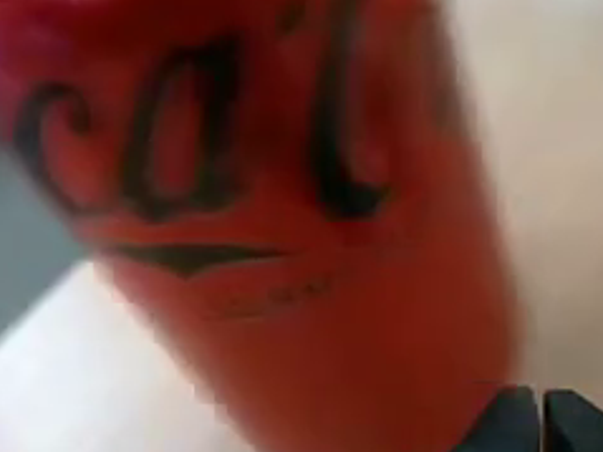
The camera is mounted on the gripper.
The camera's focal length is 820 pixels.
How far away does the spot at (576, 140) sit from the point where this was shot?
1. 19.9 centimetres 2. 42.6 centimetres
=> 1
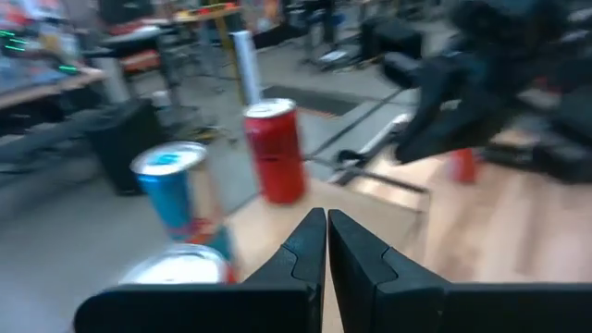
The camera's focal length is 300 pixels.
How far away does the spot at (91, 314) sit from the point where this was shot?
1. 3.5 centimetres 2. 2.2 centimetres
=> 1
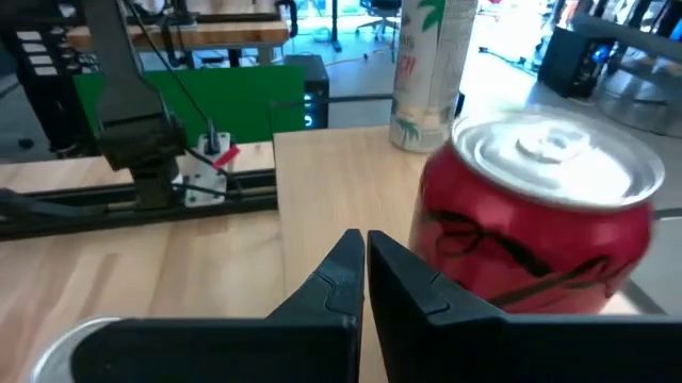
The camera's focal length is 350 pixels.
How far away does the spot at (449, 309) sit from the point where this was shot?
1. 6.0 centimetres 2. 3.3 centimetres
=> 1
